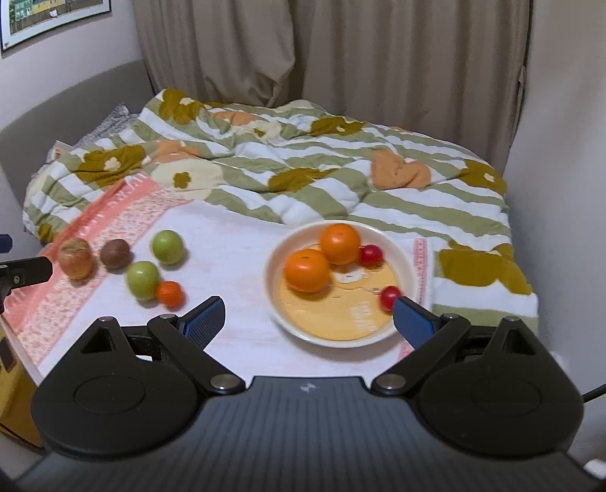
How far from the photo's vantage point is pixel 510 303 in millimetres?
433

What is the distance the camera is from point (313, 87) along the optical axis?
1351mm

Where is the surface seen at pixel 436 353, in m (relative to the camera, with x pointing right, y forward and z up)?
(0.036, 0.068, -0.033)

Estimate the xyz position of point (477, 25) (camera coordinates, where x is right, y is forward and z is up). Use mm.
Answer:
(768, 830, 938)

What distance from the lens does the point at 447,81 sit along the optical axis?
108.6 centimetres

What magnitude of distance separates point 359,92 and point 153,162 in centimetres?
103.8

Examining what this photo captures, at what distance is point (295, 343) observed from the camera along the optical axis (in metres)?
0.32

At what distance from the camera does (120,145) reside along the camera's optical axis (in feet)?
3.44

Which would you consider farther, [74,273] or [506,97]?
[506,97]

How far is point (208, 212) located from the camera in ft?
1.69

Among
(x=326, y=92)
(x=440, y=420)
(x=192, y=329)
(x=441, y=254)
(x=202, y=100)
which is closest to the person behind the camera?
(x=440, y=420)

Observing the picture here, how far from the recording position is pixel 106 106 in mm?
1208

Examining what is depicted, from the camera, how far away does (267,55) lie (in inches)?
46.56

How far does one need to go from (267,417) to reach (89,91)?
5.756ft

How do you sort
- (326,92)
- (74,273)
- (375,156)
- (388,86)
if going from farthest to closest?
(326,92)
(388,86)
(375,156)
(74,273)

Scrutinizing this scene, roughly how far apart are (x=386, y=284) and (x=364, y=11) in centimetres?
127.5

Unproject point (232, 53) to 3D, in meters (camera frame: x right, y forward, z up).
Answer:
(-0.386, 1.230, 0.945)

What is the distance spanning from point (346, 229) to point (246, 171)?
24.91 inches

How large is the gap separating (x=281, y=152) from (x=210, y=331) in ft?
3.30

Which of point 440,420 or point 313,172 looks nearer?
point 440,420

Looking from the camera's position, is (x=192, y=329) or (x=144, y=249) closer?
(x=192, y=329)

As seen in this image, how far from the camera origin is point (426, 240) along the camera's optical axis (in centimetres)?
44.6

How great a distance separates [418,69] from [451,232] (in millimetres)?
873
